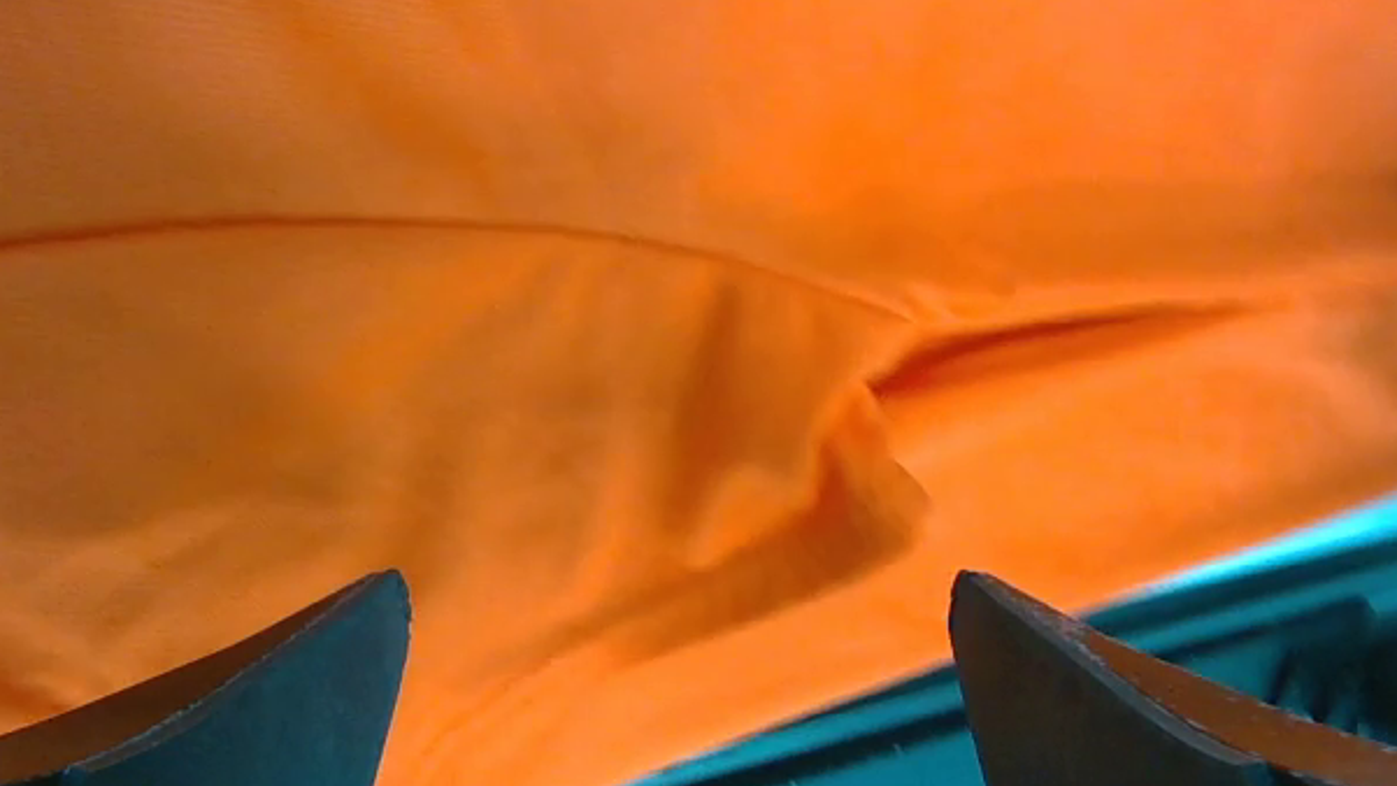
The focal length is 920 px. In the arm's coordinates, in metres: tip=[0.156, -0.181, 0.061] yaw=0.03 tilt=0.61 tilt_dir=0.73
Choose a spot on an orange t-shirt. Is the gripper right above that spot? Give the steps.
Orange t-shirt: at (677, 287)
Where the gripper would land: (569, 486)
Gap right in the image ≈ 0.024 m
Gap up in the image ≈ 0.037 m
Image right, in the arm's axes = (cos(yaw), sin(yaw)) = (cos(0.03), sin(0.03)) = (1.000, 0.030)
Image up, in the arm's axes = (-sin(yaw), cos(yaw)) = (-0.030, 1.000)
Move = gap right · image right + gap up · image up = 0.024 · (1.000, 0.030) + 0.037 · (-0.030, 1.000) = (0.023, 0.038) m
New position = tip + move = (0.156, -0.181) + (0.023, 0.038) = (0.179, -0.143) m
Distance to move = √(0.023² + 0.038²) = 0.044 m
Lined up (within 0.02 m)? 0.044 ≥ 0.02, so no
